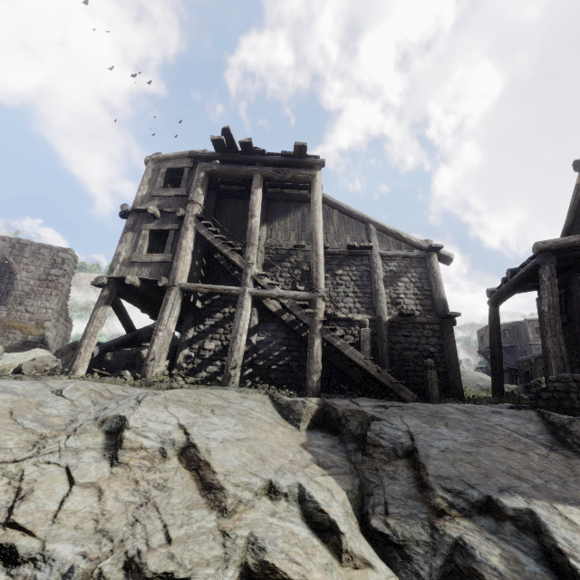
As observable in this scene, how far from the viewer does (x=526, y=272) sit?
10.3m

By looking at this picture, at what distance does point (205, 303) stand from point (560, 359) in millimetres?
11743

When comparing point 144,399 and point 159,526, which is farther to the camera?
point 144,399

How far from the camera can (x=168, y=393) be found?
5395 mm

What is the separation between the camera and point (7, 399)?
4.50 m

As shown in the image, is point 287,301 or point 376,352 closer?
point 287,301

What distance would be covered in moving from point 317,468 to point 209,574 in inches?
85.9

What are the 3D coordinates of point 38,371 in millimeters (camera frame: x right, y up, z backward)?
(-5847, -1886, -6742)

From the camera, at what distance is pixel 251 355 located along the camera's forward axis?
10.7 meters

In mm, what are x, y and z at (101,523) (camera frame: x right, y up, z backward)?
(-2184, -2697, -3352)

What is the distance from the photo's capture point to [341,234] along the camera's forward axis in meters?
12.7

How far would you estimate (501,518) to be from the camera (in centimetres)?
385

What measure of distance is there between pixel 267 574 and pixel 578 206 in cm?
1477

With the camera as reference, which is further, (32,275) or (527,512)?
(32,275)

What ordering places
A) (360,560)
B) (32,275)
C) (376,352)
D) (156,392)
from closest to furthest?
1. (360,560)
2. (156,392)
3. (376,352)
4. (32,275)

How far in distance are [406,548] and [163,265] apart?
9.49 metres

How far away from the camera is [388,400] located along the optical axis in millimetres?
8648

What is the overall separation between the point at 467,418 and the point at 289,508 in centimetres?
395

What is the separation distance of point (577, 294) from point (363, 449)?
10.7 metres

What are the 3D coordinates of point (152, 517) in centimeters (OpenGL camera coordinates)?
(-162, -268, -342)

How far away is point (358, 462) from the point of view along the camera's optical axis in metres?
5.58

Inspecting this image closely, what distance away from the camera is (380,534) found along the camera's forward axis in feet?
13.5

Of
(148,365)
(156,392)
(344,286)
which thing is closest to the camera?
(156,392)
